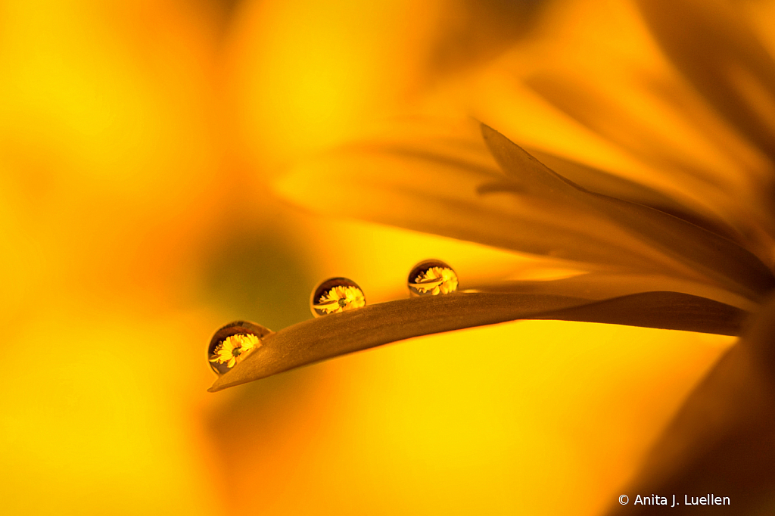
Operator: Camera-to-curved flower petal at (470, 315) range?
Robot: 4.3 centimetres
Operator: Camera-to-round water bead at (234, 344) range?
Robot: 4.5 centimetres
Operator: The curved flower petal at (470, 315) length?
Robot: 2.4 centimetres
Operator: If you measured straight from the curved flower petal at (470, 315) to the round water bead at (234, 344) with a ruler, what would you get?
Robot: 1.1 centimetres
